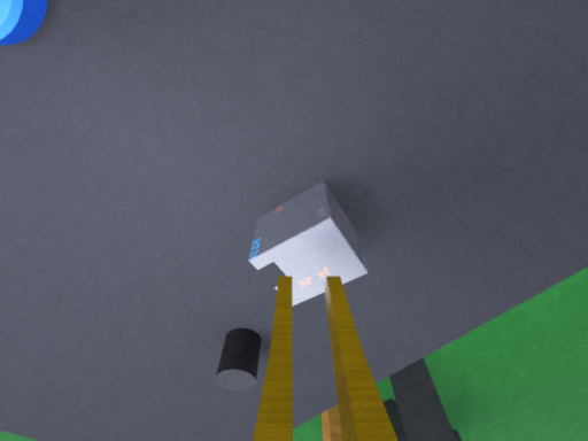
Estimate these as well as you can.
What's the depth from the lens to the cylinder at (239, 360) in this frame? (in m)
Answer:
~0.292 m
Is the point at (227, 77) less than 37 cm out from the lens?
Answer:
yes
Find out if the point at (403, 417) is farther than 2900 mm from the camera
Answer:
no
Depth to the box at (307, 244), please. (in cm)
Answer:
~18.6 cm
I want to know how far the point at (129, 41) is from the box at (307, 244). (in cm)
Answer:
~17.2 cm
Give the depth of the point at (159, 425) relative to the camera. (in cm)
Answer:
~46.3 cm
